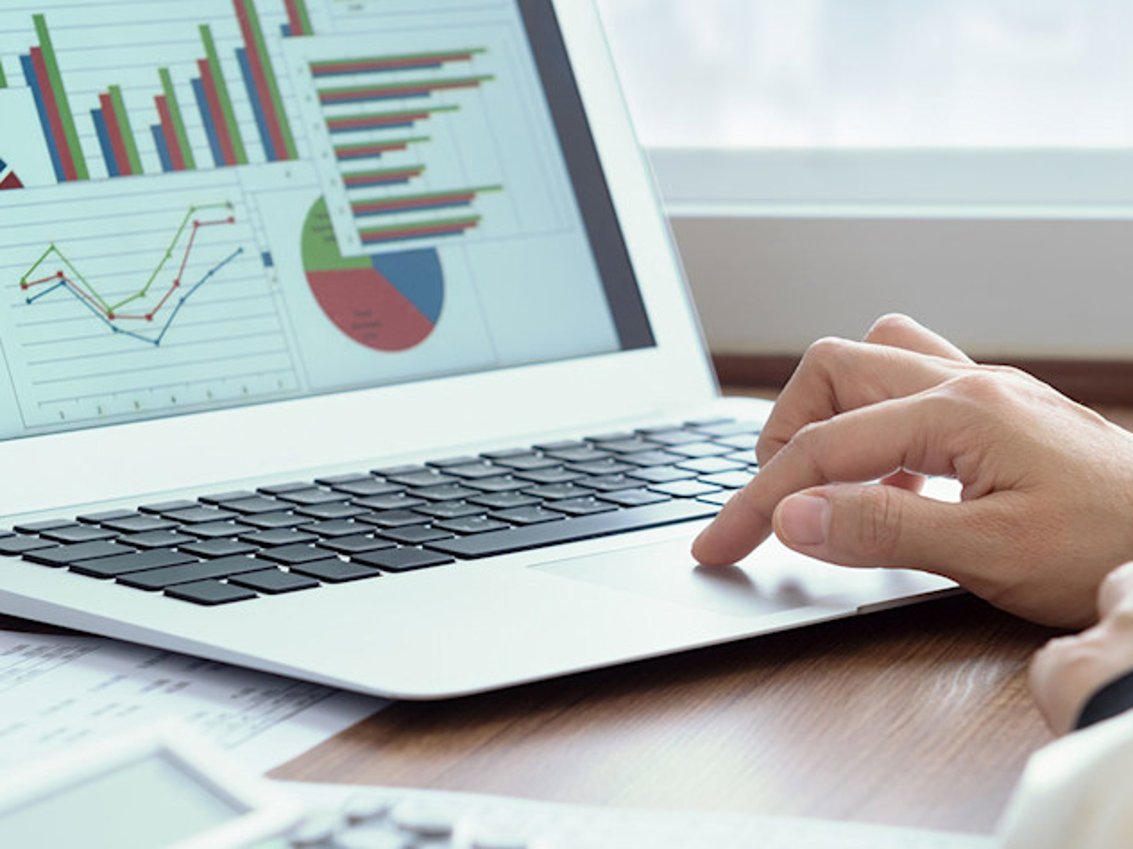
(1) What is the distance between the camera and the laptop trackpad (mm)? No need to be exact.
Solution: 765
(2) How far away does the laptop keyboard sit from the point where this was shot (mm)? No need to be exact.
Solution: 824
